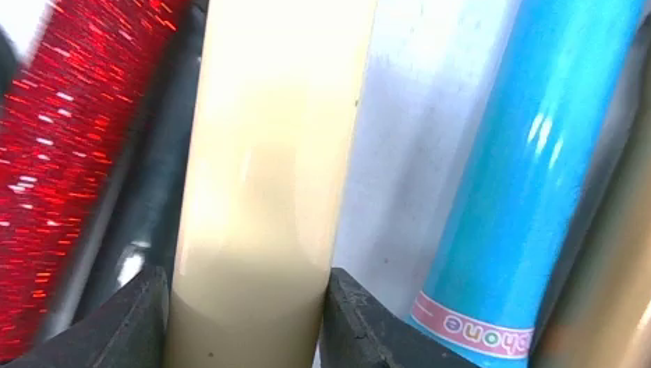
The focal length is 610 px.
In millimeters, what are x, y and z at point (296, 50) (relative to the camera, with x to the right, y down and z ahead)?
(-6, -24, 110)

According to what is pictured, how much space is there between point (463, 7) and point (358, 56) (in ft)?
0.335

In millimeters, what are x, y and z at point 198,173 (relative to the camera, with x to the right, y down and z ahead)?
(-25, -2, 115)

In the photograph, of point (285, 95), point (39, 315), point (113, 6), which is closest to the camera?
point (285, 95)

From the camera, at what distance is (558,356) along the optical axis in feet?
0.647

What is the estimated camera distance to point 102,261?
0.641 ft

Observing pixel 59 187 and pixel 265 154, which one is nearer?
pixel 265 154

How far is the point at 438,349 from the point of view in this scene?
94 millimetres

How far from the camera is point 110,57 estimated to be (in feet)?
0.580

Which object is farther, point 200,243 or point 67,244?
point 67,244

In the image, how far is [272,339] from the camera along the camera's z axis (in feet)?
0.396

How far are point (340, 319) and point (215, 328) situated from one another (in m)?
0.026

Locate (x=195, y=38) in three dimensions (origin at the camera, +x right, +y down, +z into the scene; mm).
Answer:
(-40, -45, 184)

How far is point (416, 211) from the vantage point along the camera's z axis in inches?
8.56

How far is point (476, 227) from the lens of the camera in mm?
185

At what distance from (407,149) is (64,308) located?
132 millimetres

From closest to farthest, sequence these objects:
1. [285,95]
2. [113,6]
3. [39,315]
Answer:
[285,95] < [113,6] < [39,315]

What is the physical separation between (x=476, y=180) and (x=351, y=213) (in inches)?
1.90

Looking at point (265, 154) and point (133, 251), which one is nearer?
point (265, 154)

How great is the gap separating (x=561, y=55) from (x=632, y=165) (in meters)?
0.039

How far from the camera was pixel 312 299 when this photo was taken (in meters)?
0.124

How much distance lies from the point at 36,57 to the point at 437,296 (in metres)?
0.141

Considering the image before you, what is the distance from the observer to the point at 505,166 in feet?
0.602
